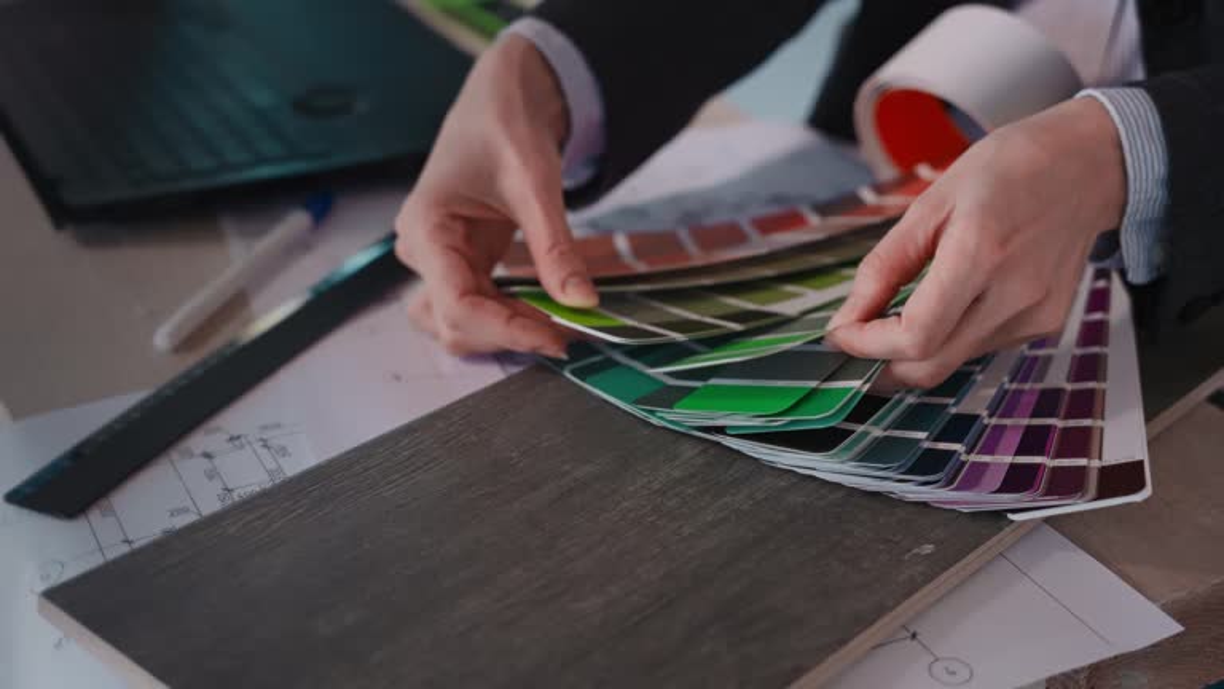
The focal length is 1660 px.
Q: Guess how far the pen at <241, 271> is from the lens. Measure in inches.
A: 29.2in
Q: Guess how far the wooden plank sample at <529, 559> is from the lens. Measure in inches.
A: 22.1in
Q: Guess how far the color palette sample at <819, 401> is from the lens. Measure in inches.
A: 23.4in
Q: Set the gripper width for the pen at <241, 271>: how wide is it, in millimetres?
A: 11mm
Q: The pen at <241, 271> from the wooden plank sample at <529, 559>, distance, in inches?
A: 9.9in
